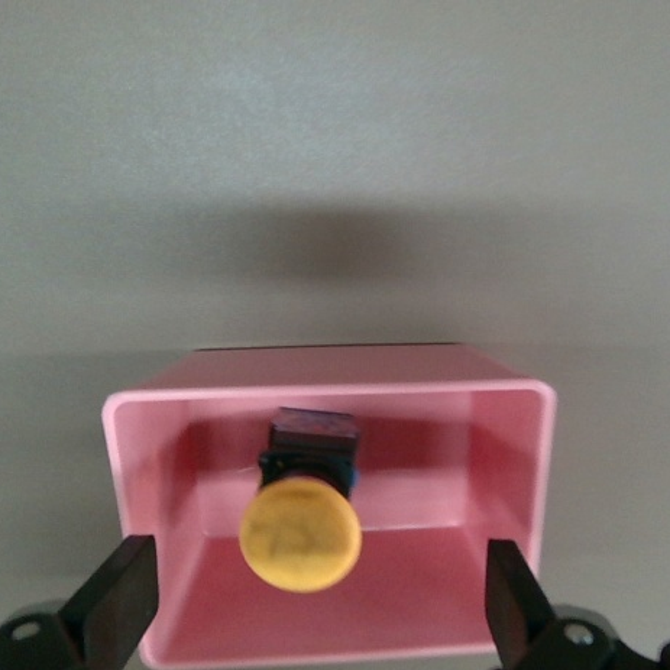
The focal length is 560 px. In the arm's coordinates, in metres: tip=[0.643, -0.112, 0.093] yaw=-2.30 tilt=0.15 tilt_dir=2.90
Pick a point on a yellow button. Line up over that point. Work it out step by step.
Yellow button: at (301, 533)
Spot straight below the gripper: (326, 531)
Gap right in the image ≈ -0.008 m
Gap up in the image ≈ 0.000 m
Image right, in the arm's axes = (cos(yaw), sin(yaw)) = (cos(-2.30), sin(-2.30)) = (-0.666, -0.746)
Image up, in the arm's axes = (-sin(yaw), cos(yaw)) = (0.746, -0.666)
Move = gap right × image right + gap up × image up = -0.008 × (-0.666, -0.746) + 0.000 × (0.746, -0.666) = (0.005, 0.006) m
Target = tip + move = (0.643, -0.112) + (0.005, 0.006) = (0.648, -0.106) m
Length of the move = √(0.005² + 0.006²) = 0.008 m
Already lined up (within 0.02 m)? 0.008 < 0.02, so yes
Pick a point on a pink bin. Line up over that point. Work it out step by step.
Pink bin: at (526, 449)
Spot straight below the gripper: (326, 531)
Gap right in the image ≈ 0.072 m
Gap up in the image ≈ 0.014 m
Image right, in the arm's axes = (cos(yaw), sin(yaw)) = (cos(-2.30), sin(-2.30)) = (-0.666, -0.746)
Image up, in the arm's axes = (-sin(yaw), cos(yaw)) = (0.746, -0.666)
Move = gap right × image right + gap up × image up = 0.072 × (-0.666, -0.746) + 0.014 × (0.746, -0.666) = (-0.038, -0.063) m
Target = tip + move = (0.643, -0.112) + (-0.038, -0.063) = (0.605, -0.175) m
Length of the move = √((-0.038)² + (-0.063)²) = 0.074 m
Already lined up (within 0.02 m)? 0.074 ≥ 0.02, so no
